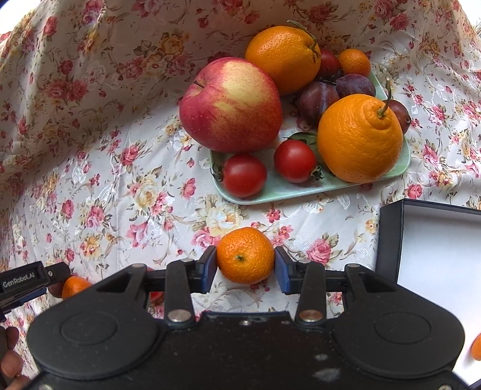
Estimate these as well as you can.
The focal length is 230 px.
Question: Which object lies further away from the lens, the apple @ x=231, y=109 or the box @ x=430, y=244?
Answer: The box.

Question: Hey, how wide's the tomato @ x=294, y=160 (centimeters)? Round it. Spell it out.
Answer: Three centimetres.

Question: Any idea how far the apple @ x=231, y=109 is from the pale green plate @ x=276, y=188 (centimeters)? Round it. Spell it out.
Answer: Eight centimetres.

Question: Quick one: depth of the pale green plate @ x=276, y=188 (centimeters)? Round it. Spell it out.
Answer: Eighteen centimetres.

